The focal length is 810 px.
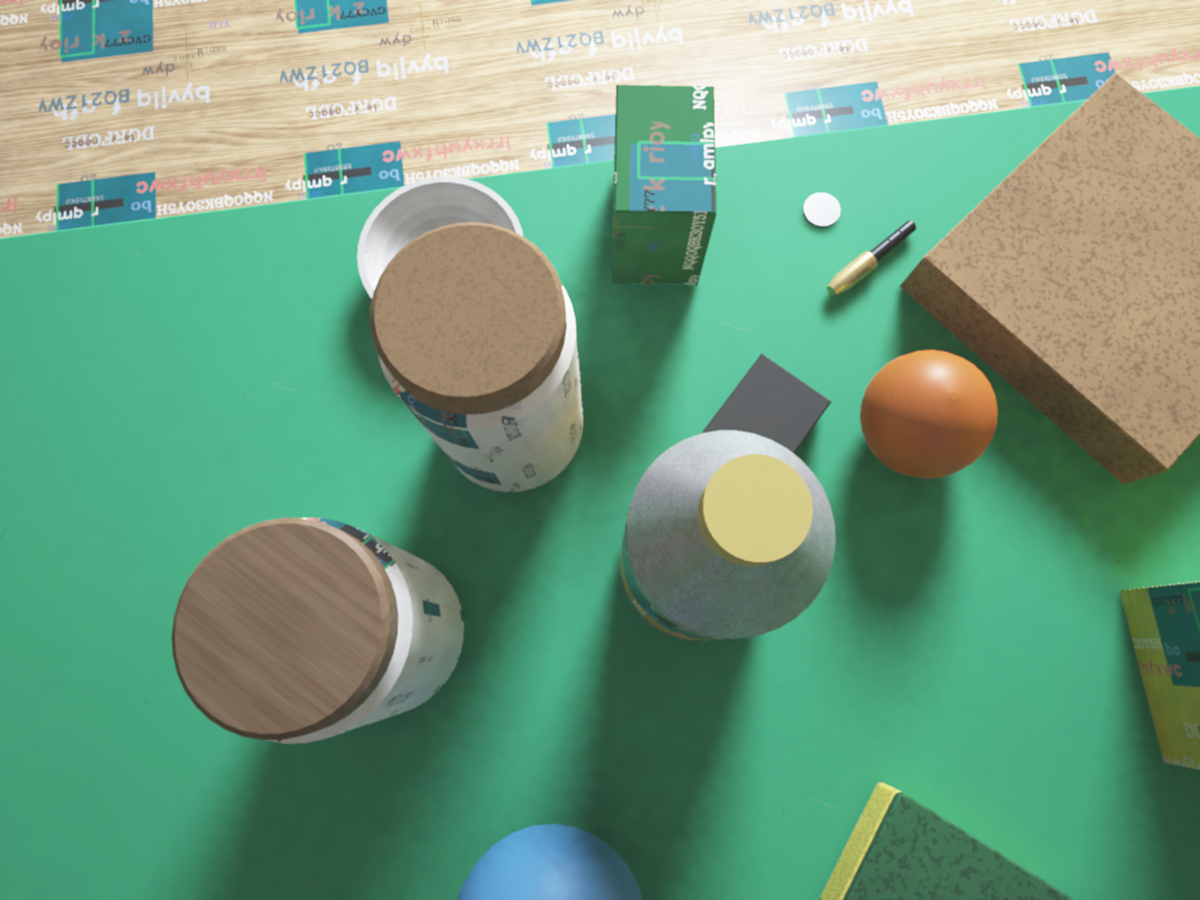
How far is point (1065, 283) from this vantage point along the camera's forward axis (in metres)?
0.373

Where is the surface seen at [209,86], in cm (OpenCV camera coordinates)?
(-59.3, -55.2, 123.4)

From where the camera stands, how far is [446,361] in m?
0.251

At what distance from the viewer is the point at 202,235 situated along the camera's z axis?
41.5 centimetres

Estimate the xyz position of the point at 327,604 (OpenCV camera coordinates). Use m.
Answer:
(-0.082, 0.047, 0.246)

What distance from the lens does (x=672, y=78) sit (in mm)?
1236

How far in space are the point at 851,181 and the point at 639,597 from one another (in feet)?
0.837

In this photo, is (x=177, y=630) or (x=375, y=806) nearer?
(x=177, y=630)

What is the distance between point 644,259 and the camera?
14.97 inches

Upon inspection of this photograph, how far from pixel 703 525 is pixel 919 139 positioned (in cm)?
30.5

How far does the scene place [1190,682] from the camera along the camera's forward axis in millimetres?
332

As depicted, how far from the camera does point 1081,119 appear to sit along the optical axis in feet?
1.290

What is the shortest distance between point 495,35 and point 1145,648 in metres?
1.223

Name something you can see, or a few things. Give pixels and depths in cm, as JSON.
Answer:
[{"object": "jar", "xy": [483, 352], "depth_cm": 25.2}, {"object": "box", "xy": [663, 183], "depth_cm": 34.2}]

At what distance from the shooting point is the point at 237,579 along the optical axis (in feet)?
0.813

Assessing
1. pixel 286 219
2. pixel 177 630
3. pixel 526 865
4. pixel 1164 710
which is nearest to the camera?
pixel 177 630

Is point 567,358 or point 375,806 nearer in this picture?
point 567,358

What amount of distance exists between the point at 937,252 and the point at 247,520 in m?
0.345
